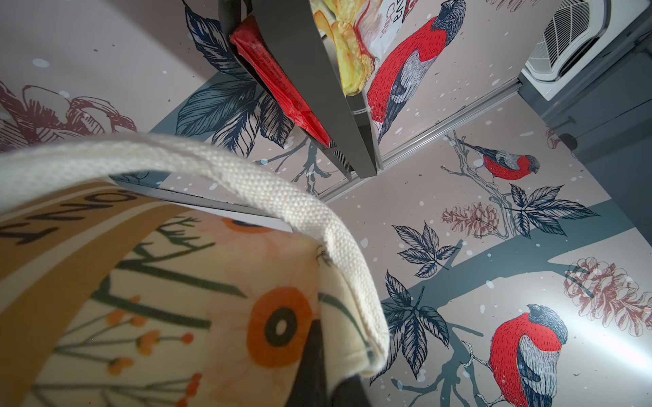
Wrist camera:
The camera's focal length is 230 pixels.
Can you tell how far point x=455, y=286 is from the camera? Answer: 30.5in
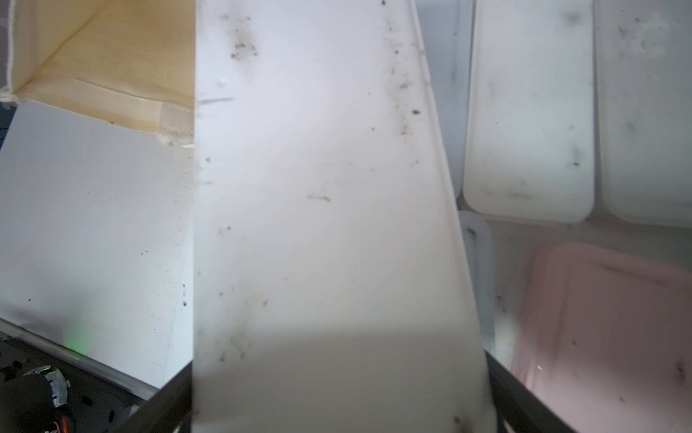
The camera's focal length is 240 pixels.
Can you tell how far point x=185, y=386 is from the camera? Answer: 2.8in
